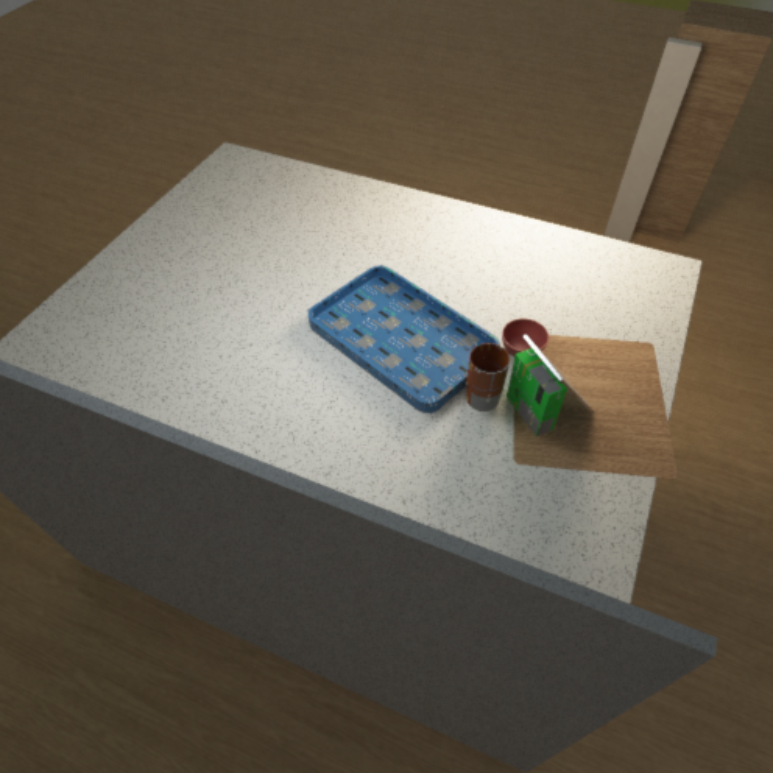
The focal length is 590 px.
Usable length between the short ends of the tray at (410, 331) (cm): 36.7 cm
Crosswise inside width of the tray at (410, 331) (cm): 22.8 cm
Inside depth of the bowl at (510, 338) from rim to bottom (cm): 4.0 cm
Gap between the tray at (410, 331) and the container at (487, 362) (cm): 1.0 cm
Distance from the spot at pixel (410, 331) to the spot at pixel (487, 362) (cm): 22.1 cm
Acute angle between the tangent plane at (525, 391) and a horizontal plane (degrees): 90°
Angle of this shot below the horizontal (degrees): 51°
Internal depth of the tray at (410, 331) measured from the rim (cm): 2.6 cm
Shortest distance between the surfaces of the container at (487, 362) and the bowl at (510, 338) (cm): 7.8 cm
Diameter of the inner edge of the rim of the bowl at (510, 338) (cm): 9.5 cm
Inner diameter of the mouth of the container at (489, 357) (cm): 7.3 cm
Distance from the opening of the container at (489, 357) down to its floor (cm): 11.7 cm
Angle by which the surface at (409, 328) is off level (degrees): 0°
